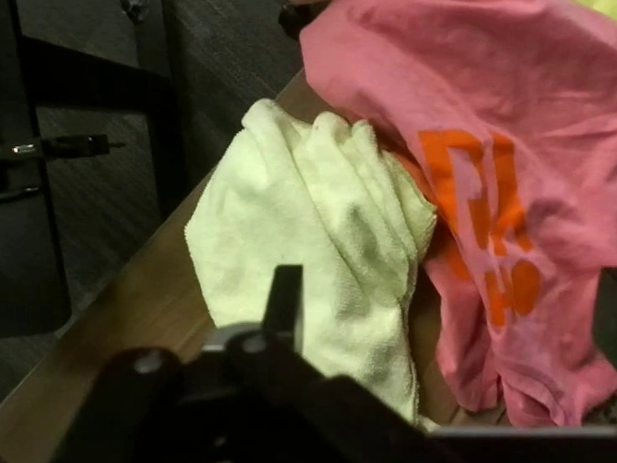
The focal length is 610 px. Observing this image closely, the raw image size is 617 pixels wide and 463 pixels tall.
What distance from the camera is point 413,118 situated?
1.268ft

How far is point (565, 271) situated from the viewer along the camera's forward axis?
16.56 inches

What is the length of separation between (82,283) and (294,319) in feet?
4.753

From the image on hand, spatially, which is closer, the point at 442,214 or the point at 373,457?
the point at 373,457

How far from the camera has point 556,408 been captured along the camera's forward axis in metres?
0.410

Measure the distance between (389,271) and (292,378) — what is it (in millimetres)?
314

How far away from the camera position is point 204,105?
4.572ft

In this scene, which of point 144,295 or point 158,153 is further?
point 158,153

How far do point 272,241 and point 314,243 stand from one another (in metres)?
0.034

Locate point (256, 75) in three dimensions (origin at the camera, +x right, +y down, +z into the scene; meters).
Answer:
(-0.117, -0.351, 1.378)

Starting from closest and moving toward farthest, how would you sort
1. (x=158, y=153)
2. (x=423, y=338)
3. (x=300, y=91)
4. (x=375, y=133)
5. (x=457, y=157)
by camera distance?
(x=457, y=157) → (x=375, y=133) → (x=423, y=338) → (x=300, y=91) → (x=158, y=153)

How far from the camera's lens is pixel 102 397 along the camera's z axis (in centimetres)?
10.4

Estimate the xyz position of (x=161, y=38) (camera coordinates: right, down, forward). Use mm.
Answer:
(-313, -413, 1314)

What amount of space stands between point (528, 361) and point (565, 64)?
19.9 cm

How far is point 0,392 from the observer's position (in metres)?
1.523

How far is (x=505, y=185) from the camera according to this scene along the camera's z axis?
1.322 feet

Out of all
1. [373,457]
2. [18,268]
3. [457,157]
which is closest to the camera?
[373,457]

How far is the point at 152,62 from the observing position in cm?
132.3

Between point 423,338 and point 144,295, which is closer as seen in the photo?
point 423,338

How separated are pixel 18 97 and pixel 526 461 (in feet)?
2.015

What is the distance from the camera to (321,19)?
422 millimetres

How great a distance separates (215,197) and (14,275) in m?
0.297

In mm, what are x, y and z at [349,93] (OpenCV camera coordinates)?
(27, -91, 402)
